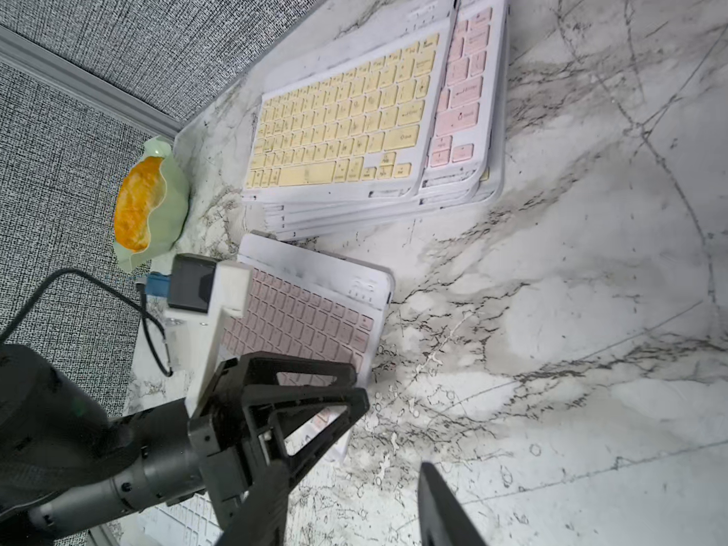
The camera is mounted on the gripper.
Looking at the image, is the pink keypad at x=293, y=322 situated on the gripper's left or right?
left
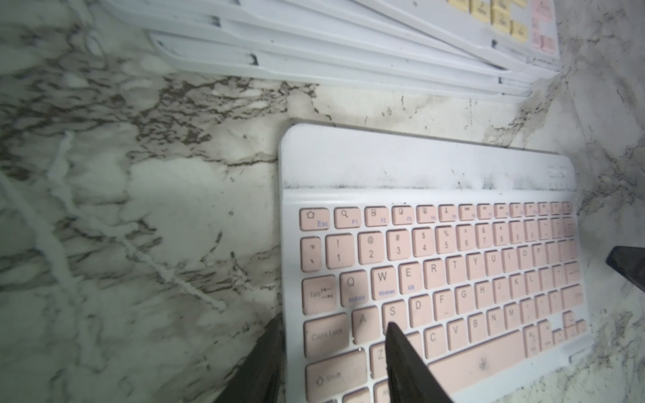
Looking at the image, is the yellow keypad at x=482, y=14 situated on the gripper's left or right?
right
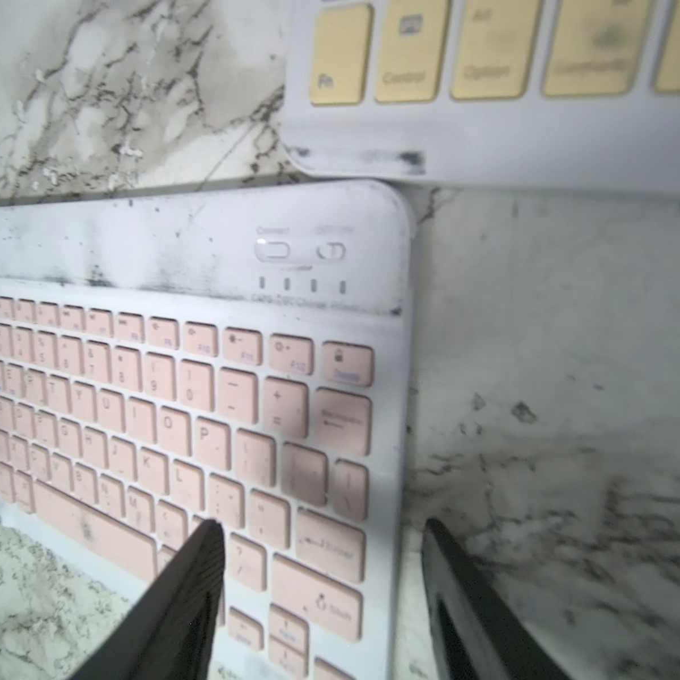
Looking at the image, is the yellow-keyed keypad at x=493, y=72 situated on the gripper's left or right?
right
